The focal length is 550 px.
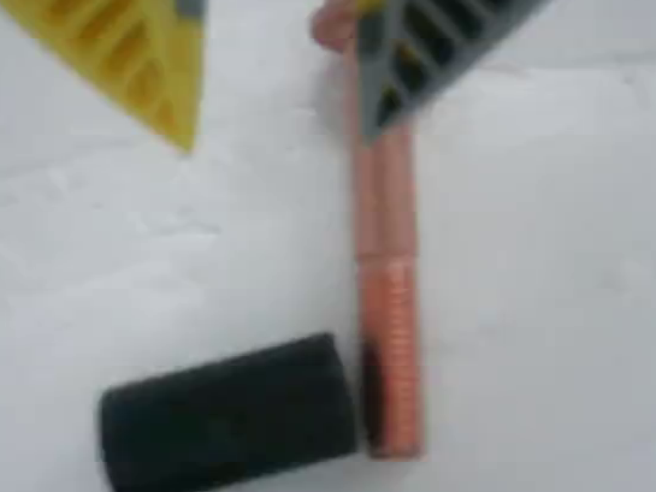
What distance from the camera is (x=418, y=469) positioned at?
183 mm

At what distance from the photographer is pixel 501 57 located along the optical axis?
6.17 inches

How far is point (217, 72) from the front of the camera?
0.157m

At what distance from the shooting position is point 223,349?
0.567 feet

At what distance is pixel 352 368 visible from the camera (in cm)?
17.6

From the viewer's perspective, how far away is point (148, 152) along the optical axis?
162 millimetres

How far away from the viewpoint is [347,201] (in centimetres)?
16.5

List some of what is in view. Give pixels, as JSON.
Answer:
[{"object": "copper bolt", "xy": [386, 312]}, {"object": "white sheet", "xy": [583, 321]}, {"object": "black sleeve", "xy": [229, 426]}]

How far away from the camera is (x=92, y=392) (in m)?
0.177
